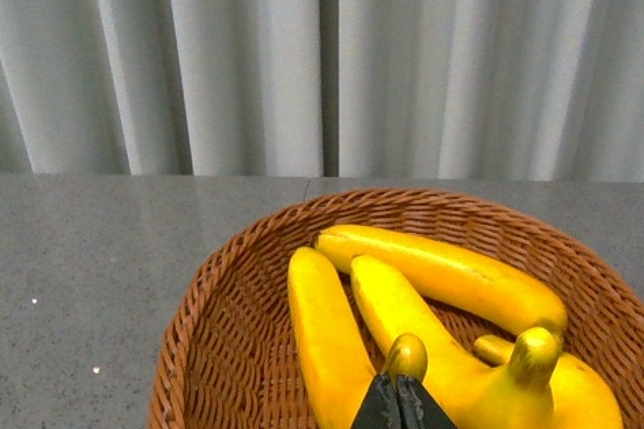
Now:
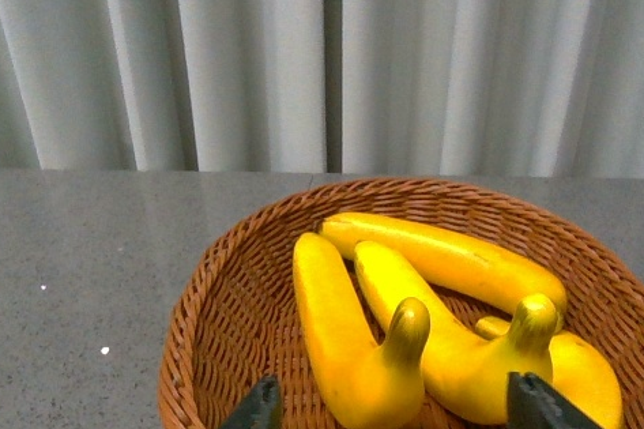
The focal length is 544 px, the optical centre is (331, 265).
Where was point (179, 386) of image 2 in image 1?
[169, 419]
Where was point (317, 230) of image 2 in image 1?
[313, 244]
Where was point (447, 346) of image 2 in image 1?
[445, 371]
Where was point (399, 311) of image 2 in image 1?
[396, 347]
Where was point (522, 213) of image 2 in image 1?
[521, 226]
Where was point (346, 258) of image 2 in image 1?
[342, 272]
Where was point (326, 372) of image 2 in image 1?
[321, 400]
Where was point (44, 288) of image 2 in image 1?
[35, 301]
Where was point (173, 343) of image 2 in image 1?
[164, 371]
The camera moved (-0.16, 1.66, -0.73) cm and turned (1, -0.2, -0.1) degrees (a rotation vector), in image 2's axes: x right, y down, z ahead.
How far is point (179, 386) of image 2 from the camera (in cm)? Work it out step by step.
Same point in image 1: (169, 419)
Lens distortion: small
Corrected for the turn = (169, 419) rotated by (-1, 0.2, 0.1) degrees = (170, 429)
Disparity in y = 429 - 386 = 43 px
Pixels from centre = 429 - 265 = 164 px
Depth = (focal length * move down - pixels from centre * move ahead) / disparity = (544 * 1.66 - 164 * (-0.73)) / 43 = (903.04 - (-119.72)) / 43 = 1022.76 / 43 = 23.8 cm
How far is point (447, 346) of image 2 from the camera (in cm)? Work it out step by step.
Same point in image 1: (445, 371)
Lens distortion: small
Corrected for the turn = (445, 371) rotated by (-1, 0.2, 0.1) degrees = (447, 381)
Disparity in y = 381 - 346 = 35 px
Pixels from centre = 381 - 265 = 116 px
Depth = (focal length * move down - pixels from centre * move ahead) / disparity = (544 * 1.66 - 116 * (-0.73)) / 35 = (903.04 - (-84.68)) / 35 = 987.72 / 35 = 28.2 cm
